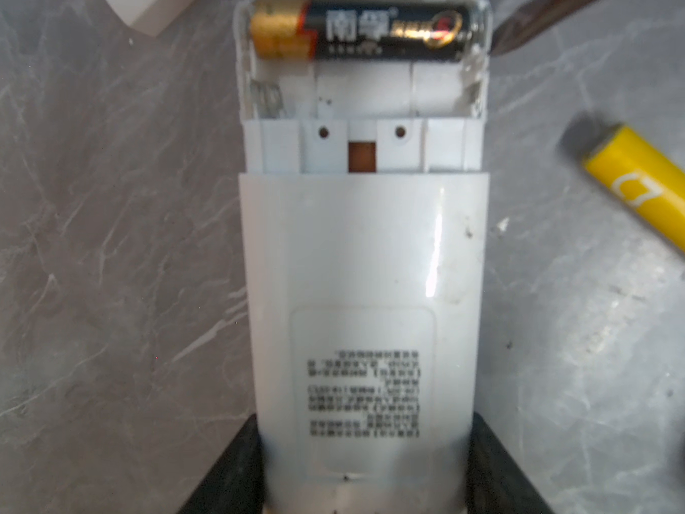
Q: I need the length of the black-and-gold battery. Report lengths in cm. Leave out the unit.
A: 4.4
Q: Depth to the black-and-gold battery, please. Report lengths in cm. Leave out the unit.
A: 6.6
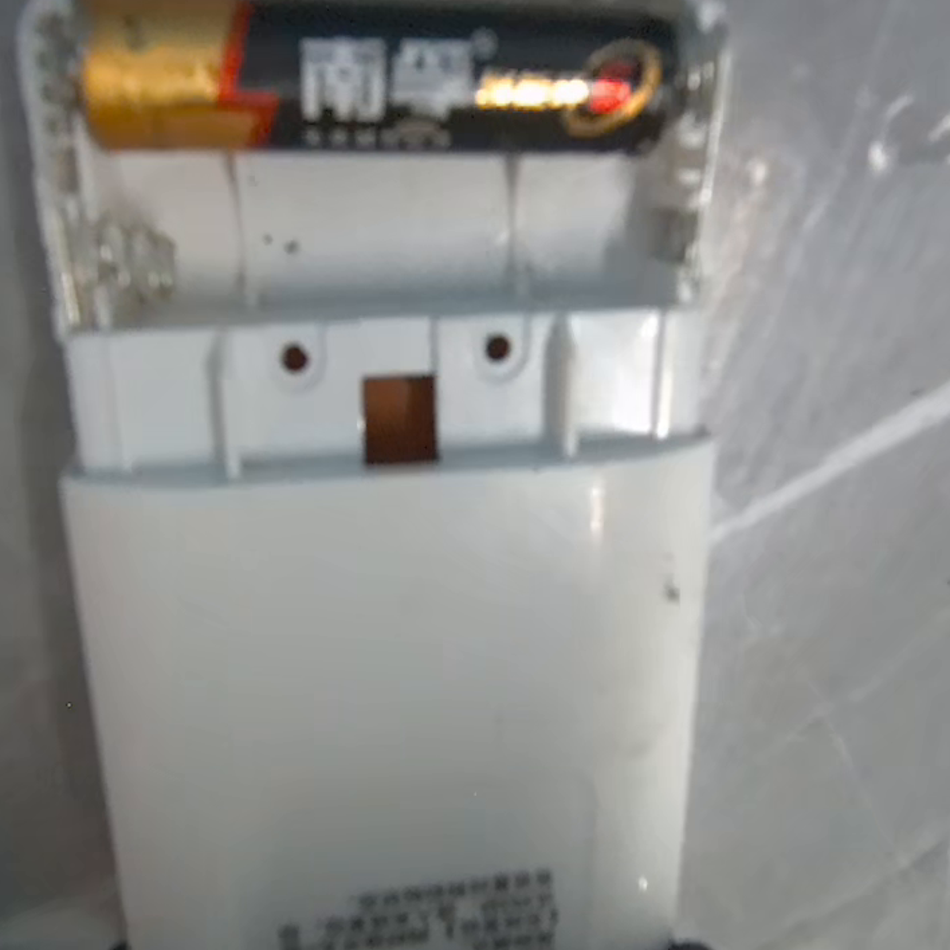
Q: Depth to the black-and-gold battery, please. Report lengths in cm. Leave out the unit.
A: 6.6
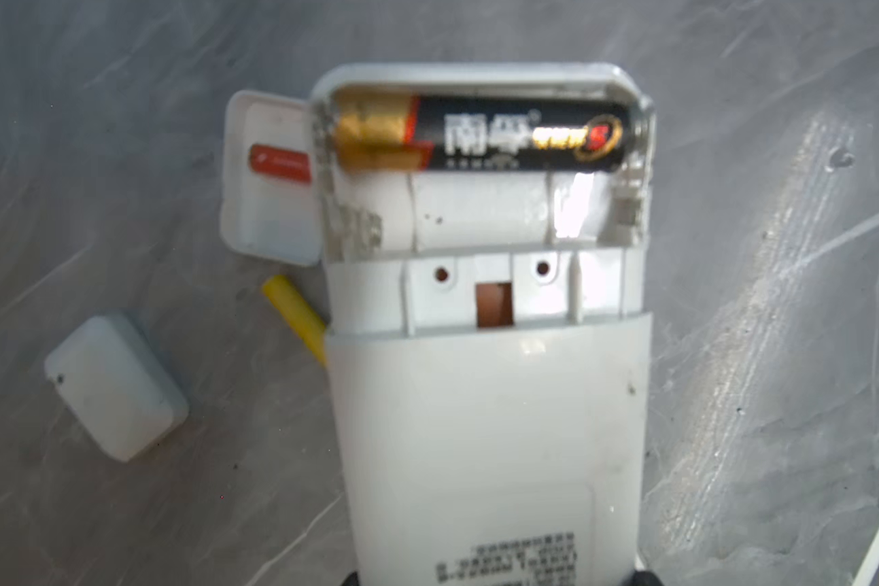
Q: Depth to the black-and-gold battery, please. Report lengths in cm. Leave out the unit.
A: 6.4
